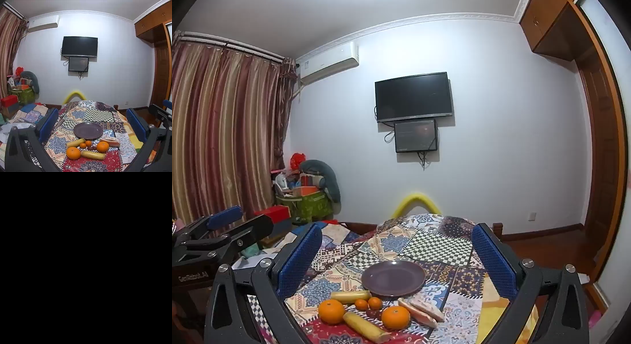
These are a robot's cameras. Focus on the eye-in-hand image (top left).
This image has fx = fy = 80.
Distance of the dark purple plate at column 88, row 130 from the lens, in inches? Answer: 19.1 inches
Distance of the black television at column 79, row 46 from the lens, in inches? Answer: 58.5 inches
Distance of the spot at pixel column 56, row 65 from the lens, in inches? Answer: 62.8 inches
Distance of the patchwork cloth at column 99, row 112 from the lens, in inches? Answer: 30.1 inches
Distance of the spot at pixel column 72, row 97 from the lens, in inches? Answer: 67.4 inches
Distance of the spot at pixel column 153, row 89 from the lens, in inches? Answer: 65.2 inches
